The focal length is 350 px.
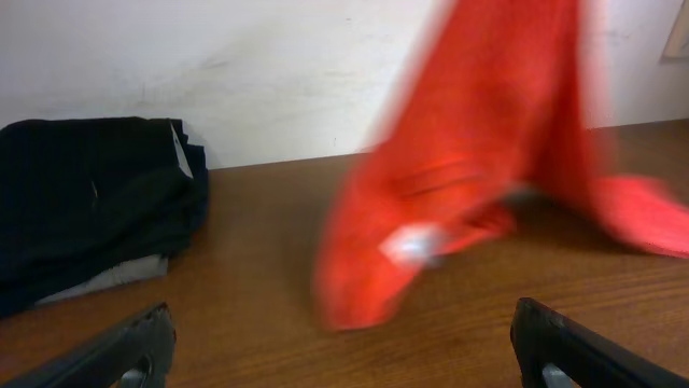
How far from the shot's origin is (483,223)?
44.2cm

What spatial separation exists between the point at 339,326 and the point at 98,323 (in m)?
0.220

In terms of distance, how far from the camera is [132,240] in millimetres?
348

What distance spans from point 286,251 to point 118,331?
1.091 ft

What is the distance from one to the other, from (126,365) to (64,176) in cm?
45.0

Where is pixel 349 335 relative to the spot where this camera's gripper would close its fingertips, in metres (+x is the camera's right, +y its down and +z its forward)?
(0.004, 0.088, 0.207)

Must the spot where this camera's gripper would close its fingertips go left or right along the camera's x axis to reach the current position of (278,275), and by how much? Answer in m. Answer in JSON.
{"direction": "left", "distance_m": 0.070}

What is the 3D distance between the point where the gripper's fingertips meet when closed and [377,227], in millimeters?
211

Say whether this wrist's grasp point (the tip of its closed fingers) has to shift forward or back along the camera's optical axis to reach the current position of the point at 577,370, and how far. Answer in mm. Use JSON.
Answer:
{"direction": "back", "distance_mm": 25}

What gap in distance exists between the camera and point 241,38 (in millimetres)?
522

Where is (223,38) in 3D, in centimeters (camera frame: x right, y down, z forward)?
(-18.2, -23.3, 51.7)

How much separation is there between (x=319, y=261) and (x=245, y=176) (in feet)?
0.850

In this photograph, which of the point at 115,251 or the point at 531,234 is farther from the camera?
the point at 531,234

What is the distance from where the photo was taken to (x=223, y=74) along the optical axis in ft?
1.774

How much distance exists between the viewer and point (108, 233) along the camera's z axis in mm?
337

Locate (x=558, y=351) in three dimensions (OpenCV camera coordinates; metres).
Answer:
(0.046, 0.034, 0.075)

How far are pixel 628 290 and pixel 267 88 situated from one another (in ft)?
1.750

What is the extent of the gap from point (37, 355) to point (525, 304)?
37.8 centimetres

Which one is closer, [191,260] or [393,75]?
[191,260]

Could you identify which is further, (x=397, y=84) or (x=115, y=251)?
(x=397, y=84)

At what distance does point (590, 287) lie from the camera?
0.346m

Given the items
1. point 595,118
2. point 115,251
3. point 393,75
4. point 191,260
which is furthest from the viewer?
point 595,118

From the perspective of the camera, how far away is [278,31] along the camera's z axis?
20.81 inches

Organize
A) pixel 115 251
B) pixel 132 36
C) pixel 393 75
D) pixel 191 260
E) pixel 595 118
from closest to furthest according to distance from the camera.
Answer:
pixel 115 251 → pixel 191 260 → pixel 132 36 → pixel 393 75 → pixel 595 118

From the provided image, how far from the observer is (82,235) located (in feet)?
1.095

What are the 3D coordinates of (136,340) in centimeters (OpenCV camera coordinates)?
(-4.7, 3.3, 7.8)

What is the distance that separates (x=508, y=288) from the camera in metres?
0.348
